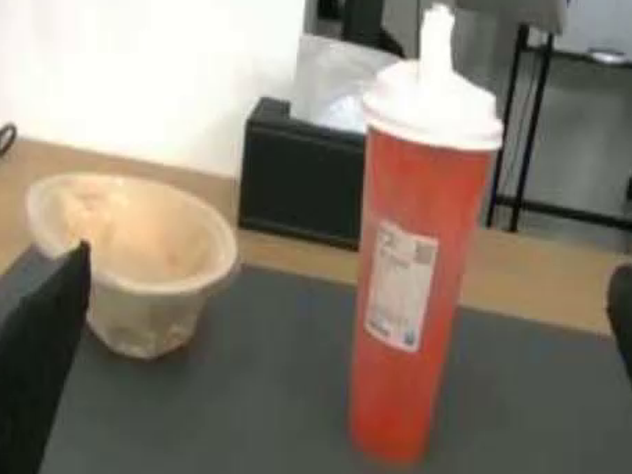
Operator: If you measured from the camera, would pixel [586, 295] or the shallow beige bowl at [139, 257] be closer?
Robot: shallow beige bowl at [139, 257]
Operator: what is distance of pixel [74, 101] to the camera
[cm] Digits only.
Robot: 89.2
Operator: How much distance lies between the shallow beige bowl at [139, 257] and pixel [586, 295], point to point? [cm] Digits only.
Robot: 48.1
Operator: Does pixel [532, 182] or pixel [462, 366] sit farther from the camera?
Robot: pixel [532, 182]
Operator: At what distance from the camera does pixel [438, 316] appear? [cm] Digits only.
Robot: 41.7
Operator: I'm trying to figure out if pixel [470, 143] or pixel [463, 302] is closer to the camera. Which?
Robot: pixel [470, 143]
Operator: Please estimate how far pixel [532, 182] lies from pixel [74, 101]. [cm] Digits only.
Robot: 261.8
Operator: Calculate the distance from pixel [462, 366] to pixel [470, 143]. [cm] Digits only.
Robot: 22.6
